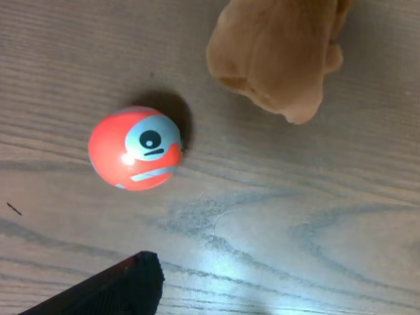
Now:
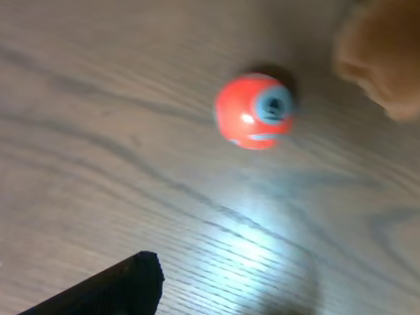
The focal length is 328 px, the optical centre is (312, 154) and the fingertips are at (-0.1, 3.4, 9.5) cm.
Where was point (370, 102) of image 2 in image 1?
[263, 110]
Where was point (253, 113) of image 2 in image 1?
[130, 153]
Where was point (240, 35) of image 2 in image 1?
[111, 67]
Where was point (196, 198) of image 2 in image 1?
[101, 255]
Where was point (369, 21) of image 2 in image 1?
[227, 29]
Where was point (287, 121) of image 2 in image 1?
[174, 151]
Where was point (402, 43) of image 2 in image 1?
[267, 45]
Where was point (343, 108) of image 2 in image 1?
[241, 121]
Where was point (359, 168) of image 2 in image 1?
[274, 181]
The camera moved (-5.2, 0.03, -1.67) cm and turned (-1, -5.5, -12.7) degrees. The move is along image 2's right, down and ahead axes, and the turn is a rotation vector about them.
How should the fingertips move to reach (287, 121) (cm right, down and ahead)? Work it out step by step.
Match in image 1: (174, 151)
Lens distortion: small
Without the rotation = (174, 151) rotated by (1, 5.5, 12.7) degrees = (214, 120)
Disparity in x = 214 − 287 = -73 px
Pixels from centre = 214 − 312 = -98 px
Depth = (focal length × move right − pixels from centre × move ahead) ÷ disparity = (328 × (-5.2) − (-98) × (-1.67)) ÷ (-73) = (-1705.6 − 163.66) ÷ (-73) = -1869.26 ÷ (-73) = 25.6 cm
Right of the camera = (x − centre x) × depth ÷ focal length = (287 − 312) × 25.6 ÷ 328 = -2.0 cm
Down from the camera = (y − centre y) × depth ÷ focal length = (121 − 154) × 25.6 ÷ 328 = -2.6 cm
Offset = (right, down, depth) − fingertips = (-2.0, -2.6, 25.6) − (-0.1, 3.4, 9.5) = (-1.9, -6.0, 16.1) cm
Between the fingers? no
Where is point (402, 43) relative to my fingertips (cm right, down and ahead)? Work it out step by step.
Match in image 1: (267, 45)
Lens distortion: small
Without the rotation = (267, 45) rotated by (1, 5.5, 12.7) degrees = (324, 35)
Disparity in x = 324 − 402 = -78 px
Pixels from centre = 324 − 312 = 12 px
Depth = (focal length × move right − pixels from centre × move ahead) ÷ disparity = (328 × (-5.2) − 12 × (-1.67)) ÷ (-78) = (-1705.6 − (-20.04)) ÷ (-78) = -1685.56 ÷ (-78) = 21.6 cm
Right of the camera = (x − centre x) × depth ÷ focal length = (402 − 312) × 21.6 ÷ 328 = 5.9 cm
Down from the camera = (y − centre y) × depth ÷ focal length = (43 − 154) × 21.6 ÷ 328 = -7.3 cm
Offset = (right, down, depth) − fingertips = (5.9, -7.3, 21.6) − (-0.1, 3.4, 9.5) = (6.0, -10.7, 12.1) cm
Between the fingers? no
